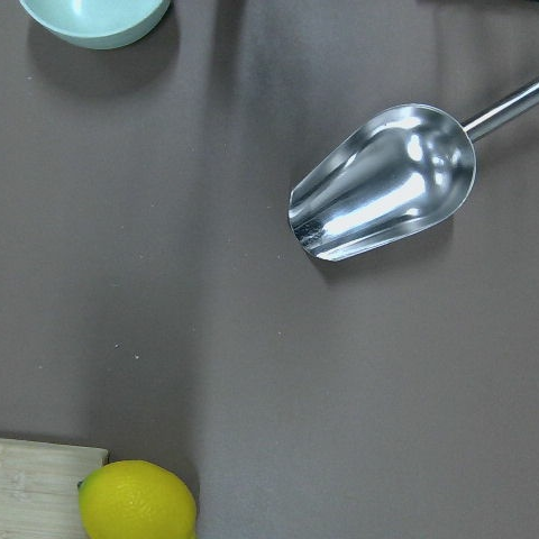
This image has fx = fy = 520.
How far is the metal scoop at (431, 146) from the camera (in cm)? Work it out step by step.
Physical size ≈ 8.7 cm
Opposite edges: (412, 105), (459, 206)
Size in the image = √((459 − 412)² + (206 − 105)²) = 111 px
Distance from the camera = focal length × physical size ÷ size in the image = 520 × 8.7 ÷ 111 = 40.8 cm
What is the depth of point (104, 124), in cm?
44.7
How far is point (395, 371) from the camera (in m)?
0.417
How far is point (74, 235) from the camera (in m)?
0.436
